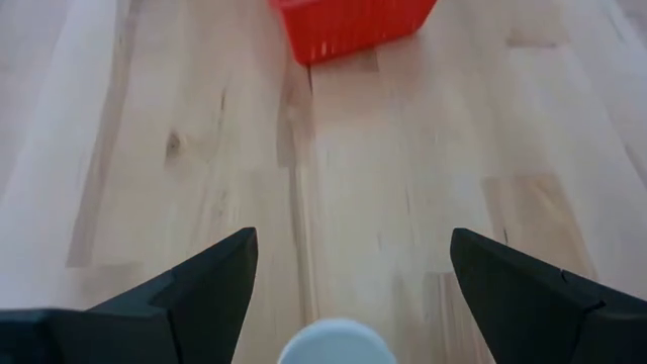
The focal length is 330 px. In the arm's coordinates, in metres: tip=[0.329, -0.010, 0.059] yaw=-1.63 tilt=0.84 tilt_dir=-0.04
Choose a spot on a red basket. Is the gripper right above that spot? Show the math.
Red basket: pixel (334, 26)
Spot straight below the gripper: (348, 287)
Gap right in the image ~ -0.007 m
Gap up in the image ~ 0.146 m
Image right, in the arm's axes = (cos(yaw), sin(yaw)) = (cos(-1.63), sin(-1.63)) = (-0.059, -0.998)
Image up, in the arm's axes = (-sin(yaw), cos(yaw)) = (0.998, -0.059)
Move = gap right * image right + gap up * image up = -0.007 * (-0.059, -0.998) + 0.146 * (0.998, -0.059) = (0.146, -0.002) m
New position = tip + move = (0.329, -0.010) + (0.146, -0.002) = (0.475, -0.012) m
Distance to move = sqrt(0.146**2 + (-0.002)**2) = 0.146 m
Lined up (within 0.02 m)? 0.146 >= 0.02, so no
